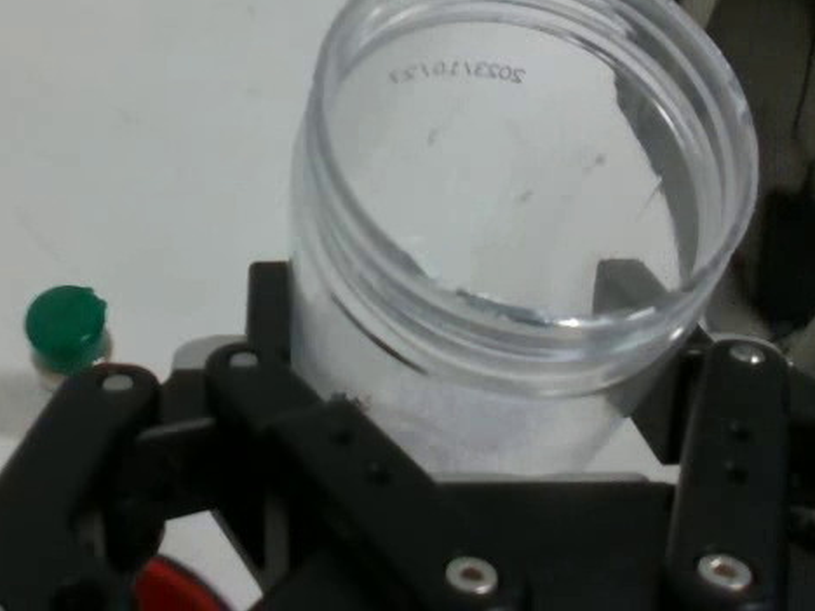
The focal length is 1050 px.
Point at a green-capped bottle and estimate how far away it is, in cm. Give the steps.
Pixel: (67, 331)
Endpoints: (25, 330), (107, 330)
Size in the image = 107 - 25 = 82 px
True size ≈ 3.7 cm
Depth = focal length * true size / size in the image = 1050 * 3.7 / 82 = 47.4 cm
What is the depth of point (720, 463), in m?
0.12
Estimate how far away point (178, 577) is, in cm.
45.1
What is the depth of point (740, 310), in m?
1.29
